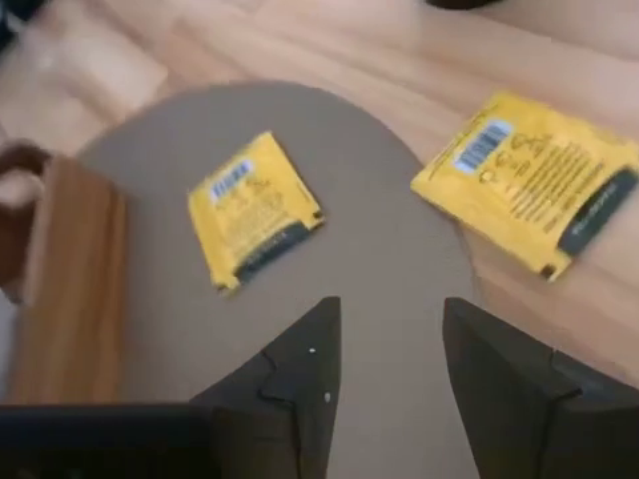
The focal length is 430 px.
the yellow lemon tea sachet seen at (533, 177) lateral position vs fingertips (m; use signs: + is right)	0.06
vertical fingertip jog to the yellow lemon tea sachet seen at (533, 177) in wrist frame (m; count down as positive)	-0.02
the yellow lemon tea sachet seen at (533, 177) forward offset from the jaw tips along the gripper's axis (m)	0.08
